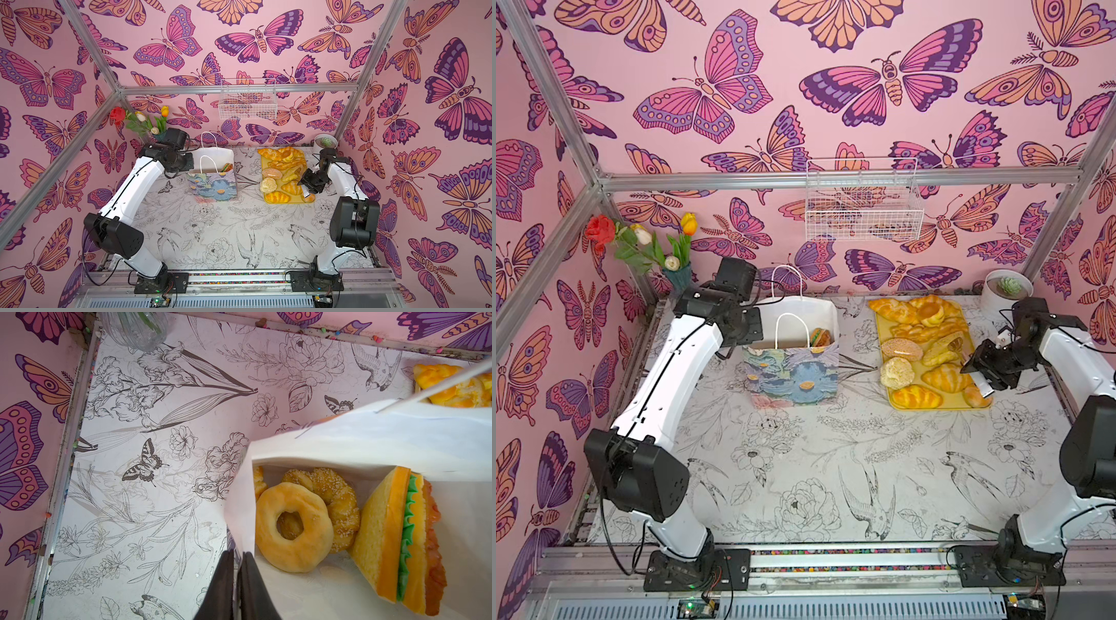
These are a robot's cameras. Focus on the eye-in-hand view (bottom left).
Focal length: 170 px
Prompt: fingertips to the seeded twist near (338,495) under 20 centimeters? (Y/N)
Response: Y.

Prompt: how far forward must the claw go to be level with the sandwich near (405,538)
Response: 0.044 meters.

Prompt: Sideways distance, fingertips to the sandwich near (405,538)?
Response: 0.144 meters to the right.

